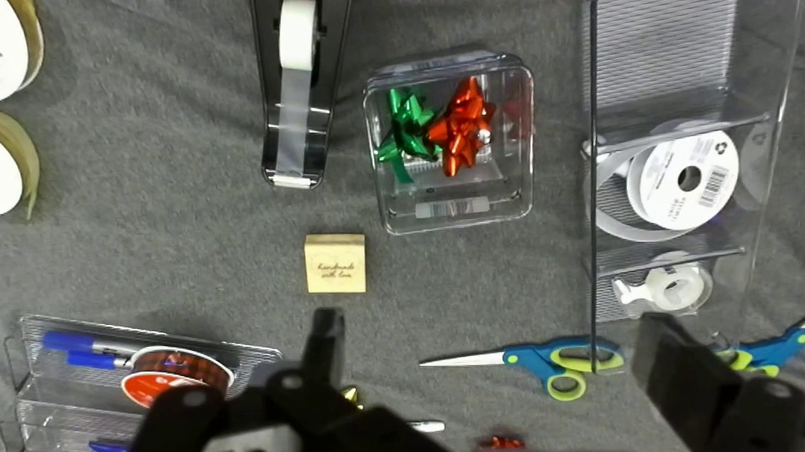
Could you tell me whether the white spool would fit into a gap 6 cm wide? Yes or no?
No.
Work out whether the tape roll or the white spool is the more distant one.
tape roll
